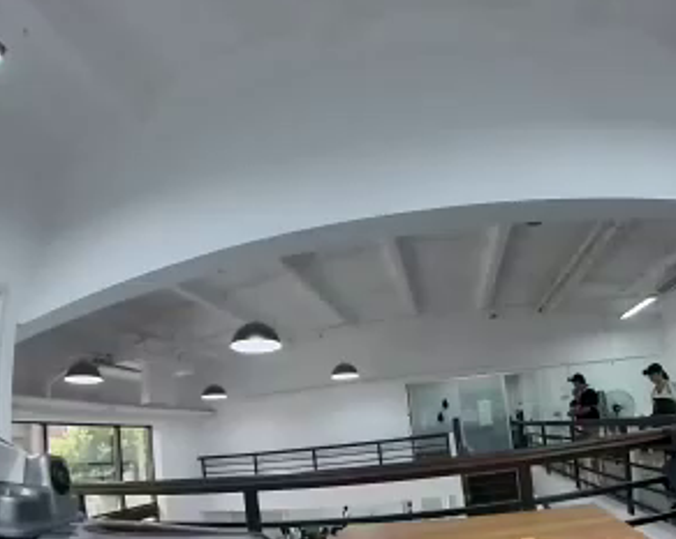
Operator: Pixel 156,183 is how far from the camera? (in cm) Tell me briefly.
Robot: From the viewpoint of this photo, pixel 156,183 is 221.2 centimeters away.
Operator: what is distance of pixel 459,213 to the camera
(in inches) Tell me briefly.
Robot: The camera sees pixel 459,213 at a depth of 65.5 inches.
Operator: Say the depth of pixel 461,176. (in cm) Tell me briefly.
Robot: From the lens, pixel 461,176 is about 166.8 centimeters away.
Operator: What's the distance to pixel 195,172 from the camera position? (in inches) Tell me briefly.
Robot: Along the camera's viewing axis, pixel 195,172 is 84.1 inches out.
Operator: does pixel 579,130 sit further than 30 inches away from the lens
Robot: yes
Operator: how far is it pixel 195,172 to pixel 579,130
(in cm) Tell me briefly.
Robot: The distance separating pixel 195,172 and pixel 579,130 is roughly 210.5 centimeters.
